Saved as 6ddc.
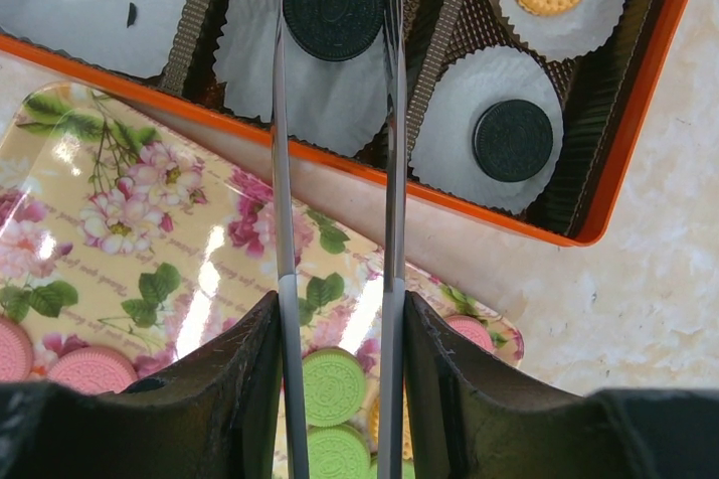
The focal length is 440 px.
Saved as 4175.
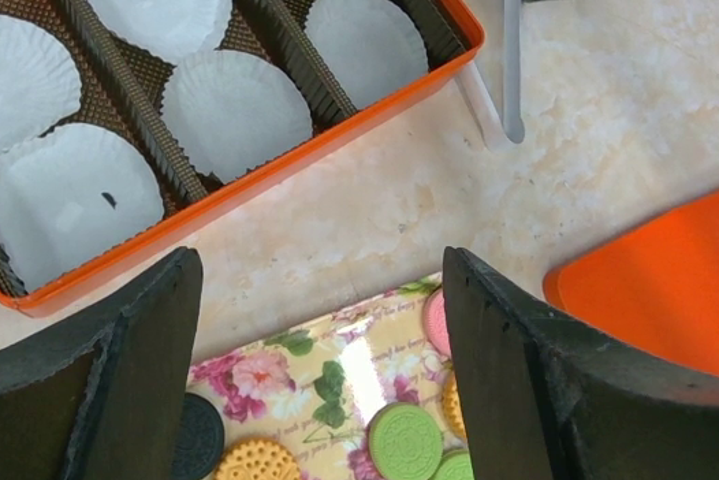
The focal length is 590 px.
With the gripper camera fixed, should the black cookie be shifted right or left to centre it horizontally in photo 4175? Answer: Right
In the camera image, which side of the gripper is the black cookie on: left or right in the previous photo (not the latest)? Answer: Right
